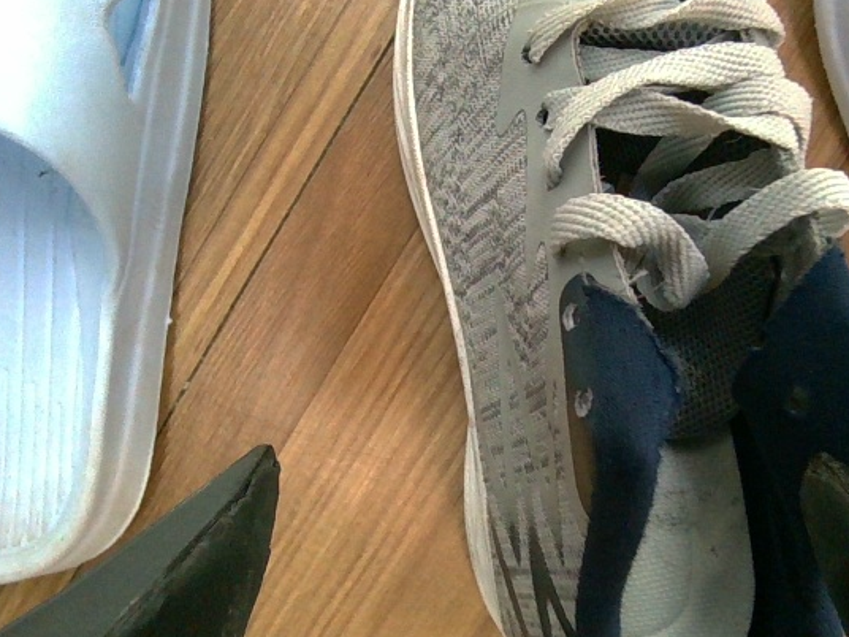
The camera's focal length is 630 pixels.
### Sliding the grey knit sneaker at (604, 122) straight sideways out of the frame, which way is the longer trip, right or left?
left

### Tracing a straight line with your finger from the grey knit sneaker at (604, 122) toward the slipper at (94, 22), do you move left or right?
left

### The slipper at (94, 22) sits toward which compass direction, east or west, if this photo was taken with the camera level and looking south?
east

